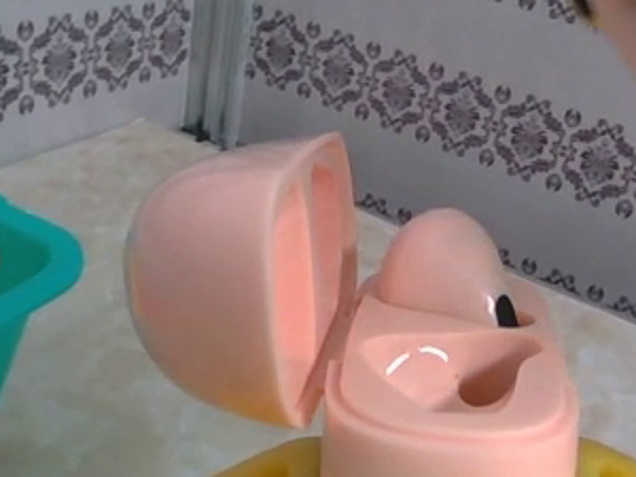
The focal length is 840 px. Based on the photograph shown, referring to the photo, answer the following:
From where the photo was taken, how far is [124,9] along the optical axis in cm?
67.3

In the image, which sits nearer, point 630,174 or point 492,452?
point 492,452

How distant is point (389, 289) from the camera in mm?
84

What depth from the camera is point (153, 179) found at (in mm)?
655

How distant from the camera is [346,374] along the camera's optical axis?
0.221ft

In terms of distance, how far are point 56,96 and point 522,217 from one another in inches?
14.74

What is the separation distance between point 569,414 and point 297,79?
27.59 inches

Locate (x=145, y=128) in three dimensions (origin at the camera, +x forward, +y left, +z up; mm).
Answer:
(729, 144, 94)

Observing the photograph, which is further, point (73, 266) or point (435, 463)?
point (73, 266)

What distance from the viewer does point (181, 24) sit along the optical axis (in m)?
0.737

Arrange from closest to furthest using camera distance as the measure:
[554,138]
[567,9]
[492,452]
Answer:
1. [492,452]
2. [567,9]
3. [554,138]

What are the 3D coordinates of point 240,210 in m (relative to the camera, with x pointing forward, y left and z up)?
(0.066, 0.006, 0.002)

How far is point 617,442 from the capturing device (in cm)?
45.1

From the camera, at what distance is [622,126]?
60.0cm

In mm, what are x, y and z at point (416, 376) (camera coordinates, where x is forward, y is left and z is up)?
(72, -9, -12)

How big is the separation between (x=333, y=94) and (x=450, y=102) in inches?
4.37

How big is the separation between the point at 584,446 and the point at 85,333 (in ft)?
1.400

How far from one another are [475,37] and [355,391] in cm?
61.2

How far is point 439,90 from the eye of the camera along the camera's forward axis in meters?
0.673

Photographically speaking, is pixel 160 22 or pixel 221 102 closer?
pixel 160 22

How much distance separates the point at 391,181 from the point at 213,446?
1.190 feet

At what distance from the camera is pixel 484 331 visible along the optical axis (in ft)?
0.251

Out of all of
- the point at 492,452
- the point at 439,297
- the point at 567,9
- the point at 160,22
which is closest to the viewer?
the point at 492,452
